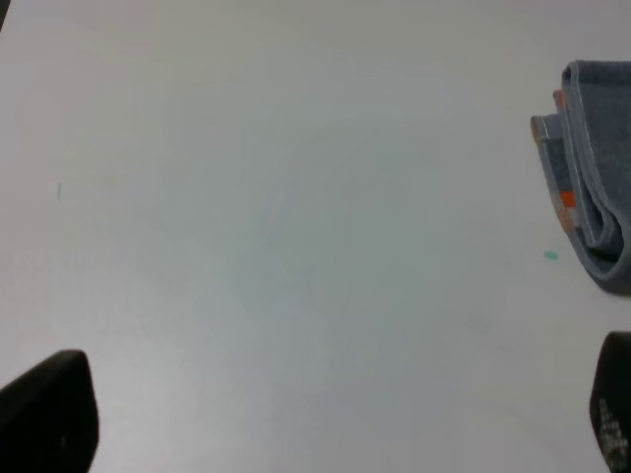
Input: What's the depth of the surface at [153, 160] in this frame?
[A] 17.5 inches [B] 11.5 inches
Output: A
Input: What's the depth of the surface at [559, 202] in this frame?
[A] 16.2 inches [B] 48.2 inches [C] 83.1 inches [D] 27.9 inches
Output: A
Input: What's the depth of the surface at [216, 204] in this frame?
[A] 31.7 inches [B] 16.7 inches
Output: B
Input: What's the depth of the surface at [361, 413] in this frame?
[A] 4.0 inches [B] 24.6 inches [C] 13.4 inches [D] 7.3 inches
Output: C
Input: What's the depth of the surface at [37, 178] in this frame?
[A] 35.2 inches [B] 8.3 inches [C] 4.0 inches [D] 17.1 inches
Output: D
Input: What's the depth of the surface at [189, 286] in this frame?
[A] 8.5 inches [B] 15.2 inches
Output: B
